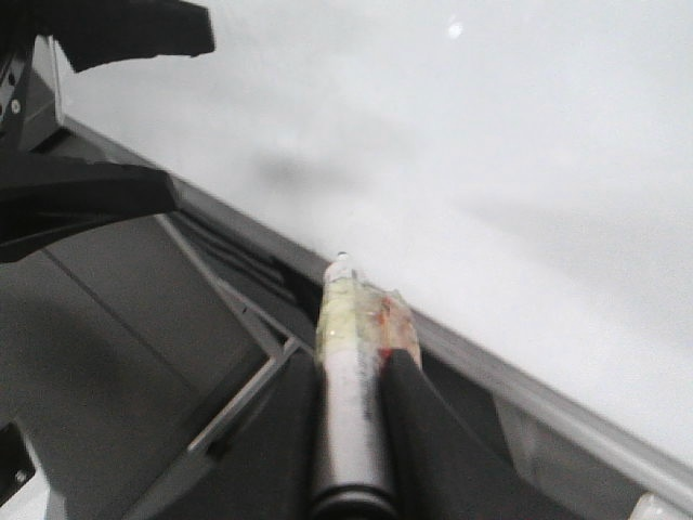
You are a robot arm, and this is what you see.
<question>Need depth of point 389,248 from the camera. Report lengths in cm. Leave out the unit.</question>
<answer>32.8</answer>
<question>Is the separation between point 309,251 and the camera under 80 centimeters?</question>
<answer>Yep.</answer>
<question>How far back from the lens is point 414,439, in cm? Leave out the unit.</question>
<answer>8.0</answer>
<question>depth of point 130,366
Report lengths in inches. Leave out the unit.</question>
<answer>46.3</answer>
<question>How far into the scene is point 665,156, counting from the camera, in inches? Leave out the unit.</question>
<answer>8.1</answer>
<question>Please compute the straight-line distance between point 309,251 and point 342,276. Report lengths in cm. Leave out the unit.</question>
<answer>24.4</answer>
